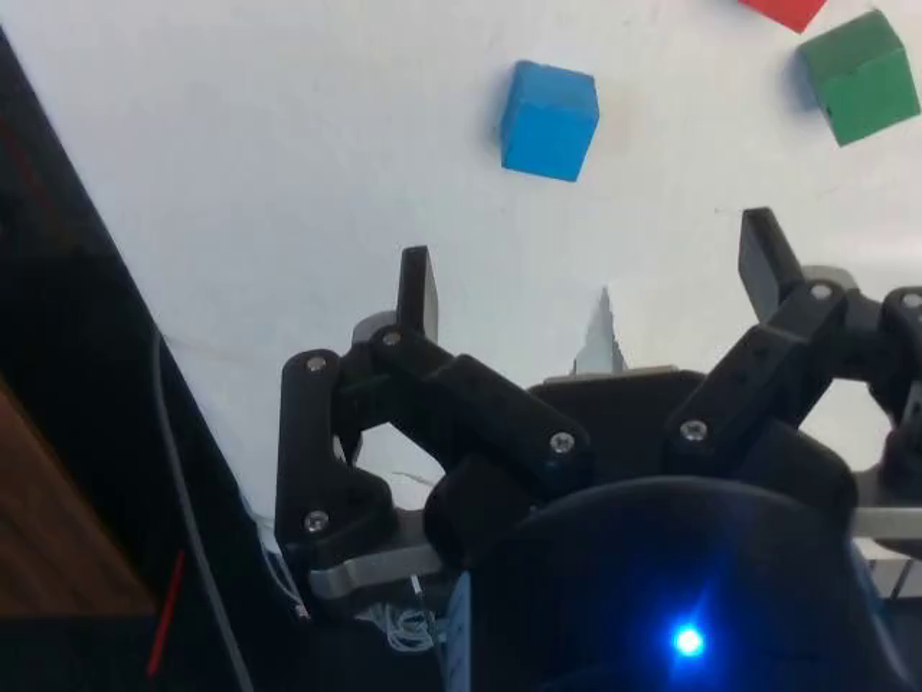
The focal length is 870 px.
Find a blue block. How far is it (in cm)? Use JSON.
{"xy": [551, 120], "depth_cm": 52.9}
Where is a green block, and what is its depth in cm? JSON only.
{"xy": [859, 77], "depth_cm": 50.5}
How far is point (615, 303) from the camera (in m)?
0.697
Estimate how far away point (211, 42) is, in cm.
55.0
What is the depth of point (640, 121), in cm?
58.5
